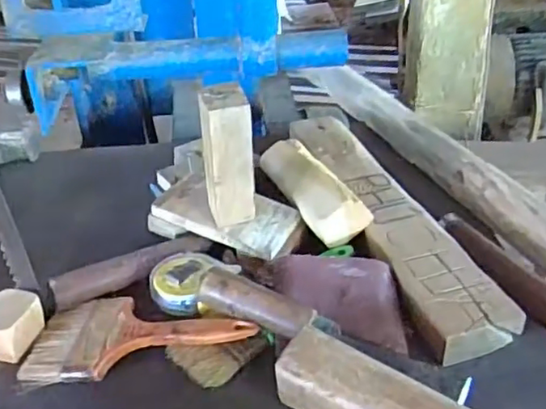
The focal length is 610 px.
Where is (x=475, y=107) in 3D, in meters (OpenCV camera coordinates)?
(0.445, -0.213, 1.329)

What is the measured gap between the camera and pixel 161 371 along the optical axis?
1.615 feet

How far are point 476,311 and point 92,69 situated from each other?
34.9 centimetres

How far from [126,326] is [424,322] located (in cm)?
24.9

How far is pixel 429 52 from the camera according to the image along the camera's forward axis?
1285 millimetres

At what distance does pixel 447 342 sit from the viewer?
474mm

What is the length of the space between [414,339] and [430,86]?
926 mm

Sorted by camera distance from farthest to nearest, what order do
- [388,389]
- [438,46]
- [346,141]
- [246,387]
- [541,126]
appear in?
[541,126], [438,46], [346,141], [246,387], [388,389]

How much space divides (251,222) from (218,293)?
0.11 meters

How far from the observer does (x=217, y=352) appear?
49.7 cm

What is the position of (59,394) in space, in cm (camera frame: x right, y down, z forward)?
(-16.7, 14.8, 48.2)

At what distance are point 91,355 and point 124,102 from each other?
24.82 inches

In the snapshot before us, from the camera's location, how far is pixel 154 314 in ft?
1.83

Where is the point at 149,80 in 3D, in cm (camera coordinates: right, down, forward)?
(-21.0, -21.1, 103.8)

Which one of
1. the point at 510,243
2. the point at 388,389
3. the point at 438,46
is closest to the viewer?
the point at 388,389

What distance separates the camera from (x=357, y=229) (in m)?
0.59

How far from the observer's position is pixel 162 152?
776 mm

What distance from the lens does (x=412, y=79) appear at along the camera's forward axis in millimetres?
1378

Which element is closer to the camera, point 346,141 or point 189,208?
point 189,208

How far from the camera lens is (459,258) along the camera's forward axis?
0.55m

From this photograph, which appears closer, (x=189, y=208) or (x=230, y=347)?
(x=230, y=347)

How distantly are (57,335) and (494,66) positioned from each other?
131.0cm

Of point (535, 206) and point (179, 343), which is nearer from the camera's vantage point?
point (179, 343)
